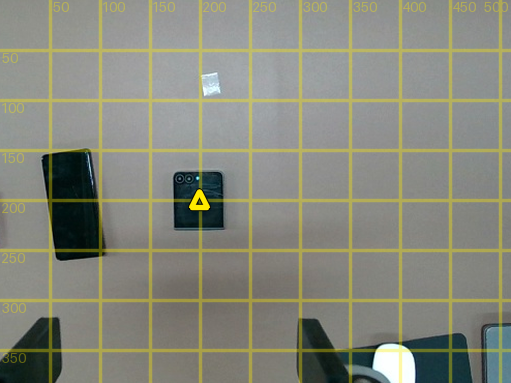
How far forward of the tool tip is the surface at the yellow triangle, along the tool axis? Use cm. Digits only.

40.4

